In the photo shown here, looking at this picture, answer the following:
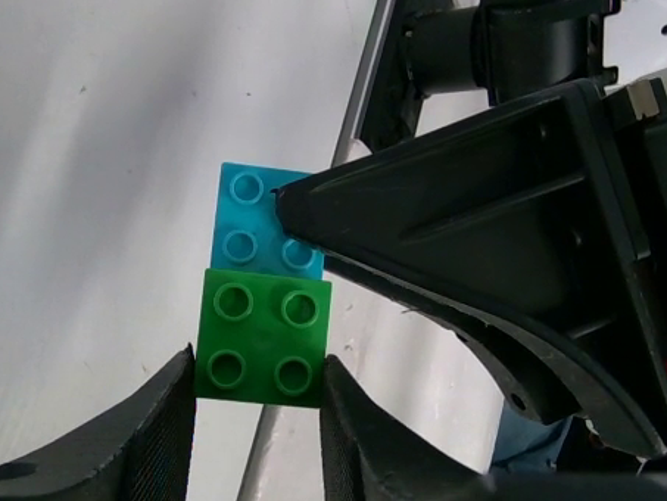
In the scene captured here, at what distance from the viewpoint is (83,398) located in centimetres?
25.4

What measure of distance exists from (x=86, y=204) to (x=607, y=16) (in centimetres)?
34.4

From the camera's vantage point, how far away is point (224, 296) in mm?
139

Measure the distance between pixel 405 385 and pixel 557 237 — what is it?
0.424 meters

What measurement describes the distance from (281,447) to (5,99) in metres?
0.274

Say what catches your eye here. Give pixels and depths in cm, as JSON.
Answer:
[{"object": "teal lego", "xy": [256, 218], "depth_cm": 15.6}, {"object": "green lego", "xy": [265, 336], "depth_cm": 13.9}]

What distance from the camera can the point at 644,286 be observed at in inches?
6.23

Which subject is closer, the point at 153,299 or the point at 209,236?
the point at 153,299

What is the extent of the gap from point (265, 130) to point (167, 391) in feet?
0.882

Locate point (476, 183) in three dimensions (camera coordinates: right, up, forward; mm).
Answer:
(38, 18, 161)

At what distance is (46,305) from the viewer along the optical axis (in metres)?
0.236

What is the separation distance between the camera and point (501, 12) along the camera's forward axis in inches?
16.33

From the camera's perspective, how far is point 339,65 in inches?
16.68

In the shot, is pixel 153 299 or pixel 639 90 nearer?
pixel 639 90

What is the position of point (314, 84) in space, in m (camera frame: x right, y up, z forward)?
(-0.014, 0.111, 0.398)

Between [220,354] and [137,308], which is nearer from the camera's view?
[220,354]

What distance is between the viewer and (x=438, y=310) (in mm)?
188

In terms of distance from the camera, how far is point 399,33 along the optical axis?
47.5 centimetres
